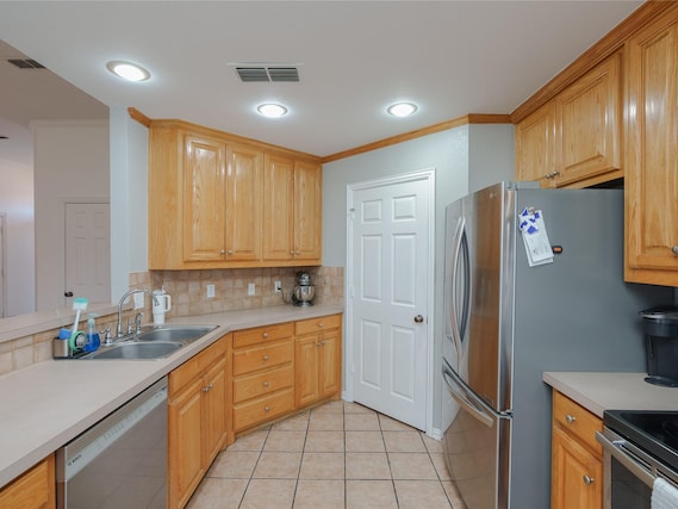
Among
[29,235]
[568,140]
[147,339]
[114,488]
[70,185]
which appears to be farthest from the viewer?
[29,235]

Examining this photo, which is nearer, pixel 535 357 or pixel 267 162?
pixel 535 357

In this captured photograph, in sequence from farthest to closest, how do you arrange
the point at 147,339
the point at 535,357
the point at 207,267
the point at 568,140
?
the point at 207,267 → the point at 147,339 → the point at 568,140 → the point at 535,357

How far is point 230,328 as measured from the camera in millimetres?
2454

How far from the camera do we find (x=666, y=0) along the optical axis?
1260mm

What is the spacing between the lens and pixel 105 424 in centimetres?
119

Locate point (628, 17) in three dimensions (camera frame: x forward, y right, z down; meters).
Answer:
(1.40, 1.19, -0.98)

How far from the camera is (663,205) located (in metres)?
1.29

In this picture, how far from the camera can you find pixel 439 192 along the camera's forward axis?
2548mm

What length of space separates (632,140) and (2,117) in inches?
195

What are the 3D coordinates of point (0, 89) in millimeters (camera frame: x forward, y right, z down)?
(2629, -2702, -1313)

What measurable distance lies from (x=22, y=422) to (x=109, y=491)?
40 cm

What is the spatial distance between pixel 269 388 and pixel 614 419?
2.24 metres

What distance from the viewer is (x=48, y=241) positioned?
11.2ft

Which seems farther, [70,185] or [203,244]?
[70,185]

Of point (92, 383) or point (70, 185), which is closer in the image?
point (92, 383)

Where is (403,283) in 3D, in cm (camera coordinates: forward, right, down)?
(281, 54, 24)

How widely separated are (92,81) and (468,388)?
2.72 meters

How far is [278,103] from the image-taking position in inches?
85.9

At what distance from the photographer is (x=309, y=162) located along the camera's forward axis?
3386mm

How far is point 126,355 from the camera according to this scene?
200cm

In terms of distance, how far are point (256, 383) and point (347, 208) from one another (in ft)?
5.73

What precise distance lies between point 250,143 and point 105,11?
1.58 meters
